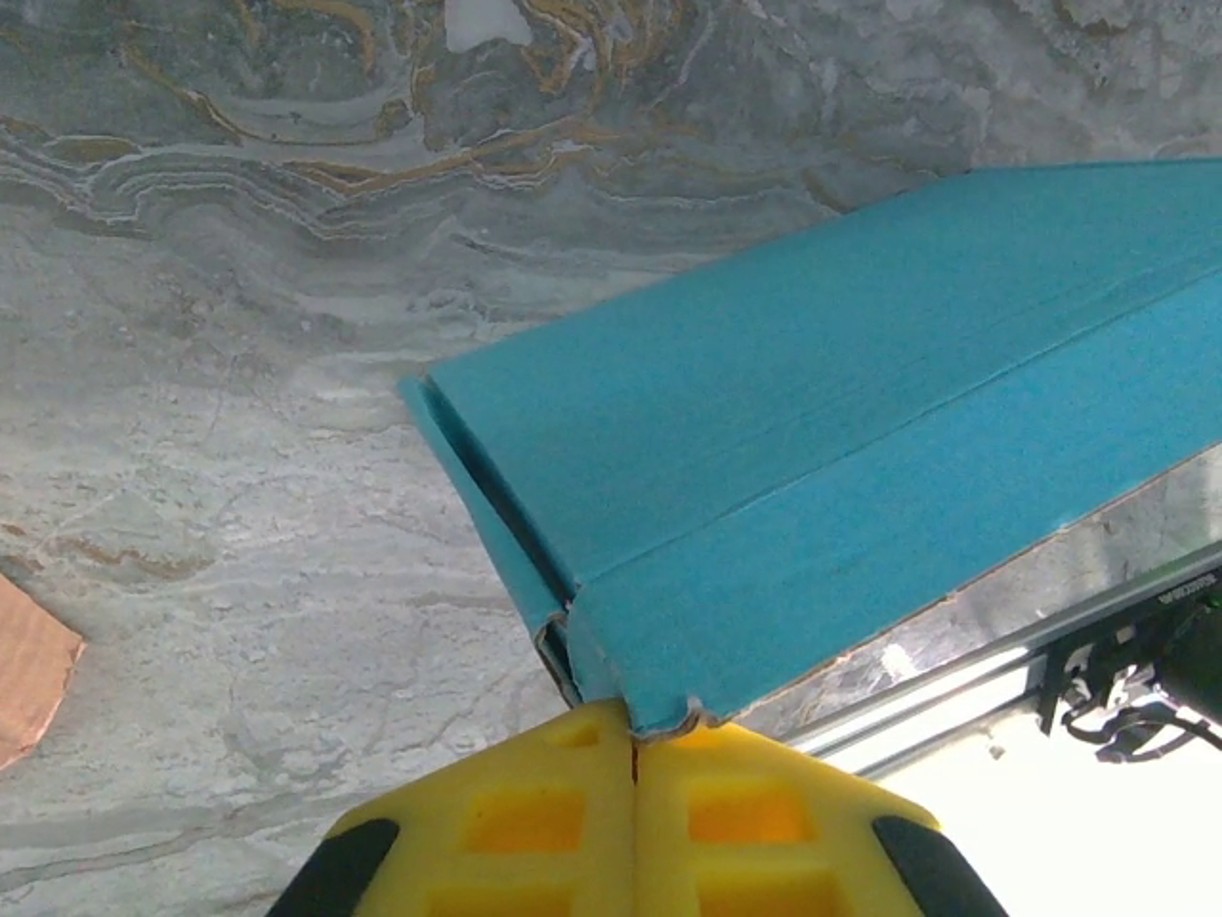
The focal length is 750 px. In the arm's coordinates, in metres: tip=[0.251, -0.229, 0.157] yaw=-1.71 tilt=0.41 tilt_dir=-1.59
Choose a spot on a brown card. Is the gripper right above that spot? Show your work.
Brown card: pixel (31, 669)
Spot straight below the gripper: (595, 680)
Gap right in the picture ≈ -0.103 m
Gap up in the picture ≈ -0.043 m
Picture right, in the arm's axes = (cos(yaw), sin(yaw)) = (cos(-1.71), sin(-1.71)) = (-0.139, -0.990)
Picture up, in the arm's axes = (-sin(yaw), cos(yaw)) = (0.990, -0.139)
Move = gap right * picture right + gap up * picture up = -0.103 * (-0.139, -0.990) + (-0.043) * (0.990, -0.139) = (-0.028, 0.108) m
Target = tip + move = (0.251, -0.229) + (-0.028, 0.108) = (0.223, -0.121) m
Length of the move = sqrt((-0.028)^2 + 0.108^2) = 0.112 m
Lined up (within 0.02 m)? 0.112 >= 0.02, so no
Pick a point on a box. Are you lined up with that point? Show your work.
Box: pixel (821, 423)
Spot straight below the gripper: (595, 680)
Gap right in the picture ≈ 0.045 m
Gap up in the picture ≈ 0.027 m
Picture right, in the arm's axes = (cos(yaw), sin(yaw)) = (cos(-1.71), sin(-1.71)) = (-0.139, -0.990)
Picture up, in the arm's axes = (-sin(yaw), cos(yaw)) = (0.990, -0.139)
Move = gap right * picture right + gap up * picture up = 0.045 * (-0.139, -0.990) + 0.027 * (0.990, -0.139) = (0.020, -0.048) m
Target = tip + move = (0.251, -0.229) + (0.020, -0.048) = (0.271, -0.277) m
Length of the move = sqrt(0.020^2 + (-0.048)^2) = 0.052 m
Lined up (within 0.02 m)? 0.052 >= 0.02, so no
